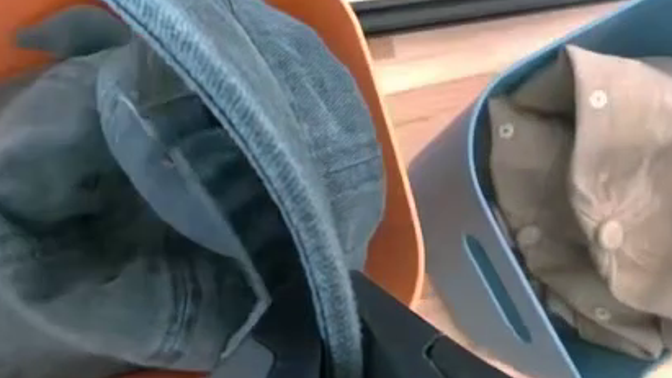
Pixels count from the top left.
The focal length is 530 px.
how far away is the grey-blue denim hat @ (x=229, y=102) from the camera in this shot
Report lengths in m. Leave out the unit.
0.07
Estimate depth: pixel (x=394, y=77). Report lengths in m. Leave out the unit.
0.38
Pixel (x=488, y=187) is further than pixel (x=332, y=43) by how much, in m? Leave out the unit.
0.09
